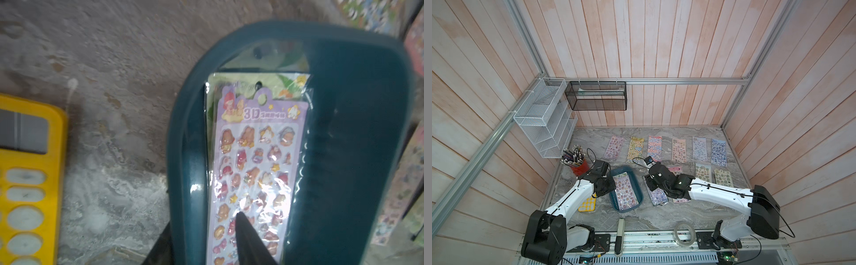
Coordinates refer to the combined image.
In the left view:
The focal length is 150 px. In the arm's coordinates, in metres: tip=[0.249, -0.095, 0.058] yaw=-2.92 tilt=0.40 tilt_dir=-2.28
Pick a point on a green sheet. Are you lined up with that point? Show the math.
Green sheet: pixel (284, 81)
Spot straight below the gripper: (192, 182)
Gap right in the image ≈ 0.064 m
Gap up in the image ≈ 0.082 m
Image right, in the arm's axes = (cos(yaw), sin(yaw)) = (cos(-2.92), sin(-2.92)) = (-0.976, -0.220)
Image up, in the arm's axes = (-sin(yaw), cos(yaw)) = (0.220, -0.976)
Move = gap right × image right + gap up × image up = 0.064 × (-0.976, -0.220) + 0.082 × (0.220, -0.976) = (-0.044, -0.094) m
Goal = tip + move = (0.249, -0.095) + (-0.044, -0.094) = (0.205, -0.189) m
Length of the move = √((-0.044)² + (-0.094)²) = 0.104 m
Lined up (within 0.02 m)? 0.104 ≥ 0.02, so no
